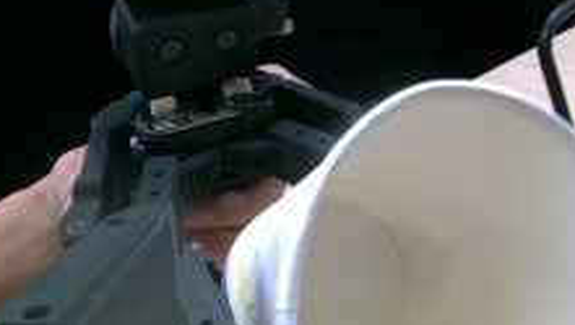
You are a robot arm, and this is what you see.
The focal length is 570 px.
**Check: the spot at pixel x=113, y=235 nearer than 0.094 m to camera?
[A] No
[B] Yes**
[B]

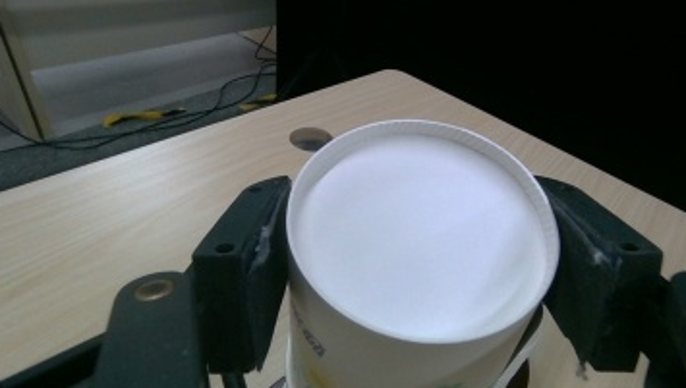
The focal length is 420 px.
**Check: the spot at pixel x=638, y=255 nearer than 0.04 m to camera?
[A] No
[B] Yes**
[A]

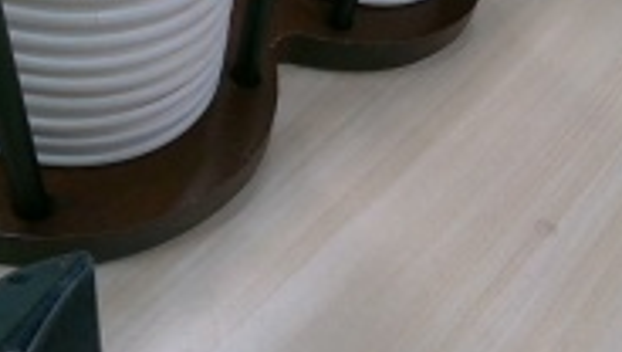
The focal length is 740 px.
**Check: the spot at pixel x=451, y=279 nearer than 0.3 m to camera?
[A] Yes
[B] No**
[A]

